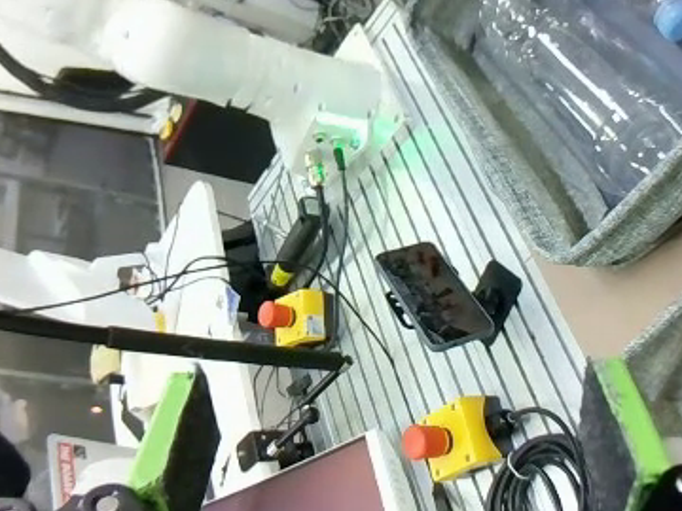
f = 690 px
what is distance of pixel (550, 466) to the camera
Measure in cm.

64.0

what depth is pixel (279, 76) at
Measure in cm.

93.1

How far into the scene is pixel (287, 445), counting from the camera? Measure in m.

0.995

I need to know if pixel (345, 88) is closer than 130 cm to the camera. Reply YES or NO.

YES.

